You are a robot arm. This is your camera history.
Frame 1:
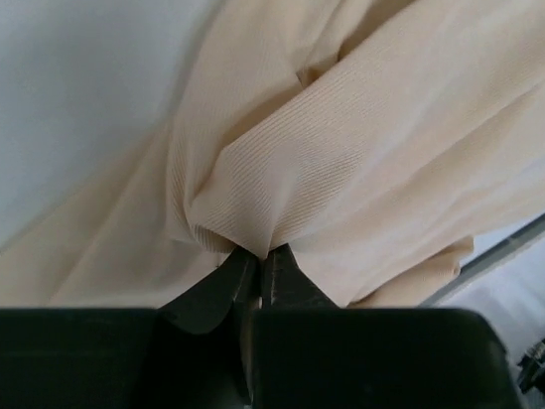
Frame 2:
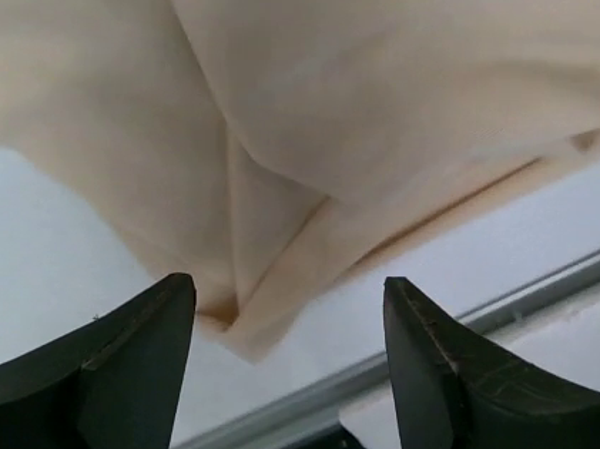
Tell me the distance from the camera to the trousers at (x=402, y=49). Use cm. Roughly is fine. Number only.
17

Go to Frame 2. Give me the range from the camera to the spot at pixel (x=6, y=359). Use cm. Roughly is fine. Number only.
24

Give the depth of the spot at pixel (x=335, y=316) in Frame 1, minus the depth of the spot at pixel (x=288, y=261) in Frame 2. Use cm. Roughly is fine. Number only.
-19

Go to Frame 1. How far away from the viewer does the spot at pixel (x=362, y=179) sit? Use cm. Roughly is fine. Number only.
16

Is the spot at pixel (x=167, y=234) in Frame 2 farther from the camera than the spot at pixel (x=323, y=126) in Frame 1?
yes

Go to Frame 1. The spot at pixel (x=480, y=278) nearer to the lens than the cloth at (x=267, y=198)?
no

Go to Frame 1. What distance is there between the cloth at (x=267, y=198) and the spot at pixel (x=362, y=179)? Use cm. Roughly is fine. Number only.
5

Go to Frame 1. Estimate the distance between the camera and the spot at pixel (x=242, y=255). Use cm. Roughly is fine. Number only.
12

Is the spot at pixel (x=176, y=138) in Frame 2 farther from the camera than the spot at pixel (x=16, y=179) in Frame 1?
yes

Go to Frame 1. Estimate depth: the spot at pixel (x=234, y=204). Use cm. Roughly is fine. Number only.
13

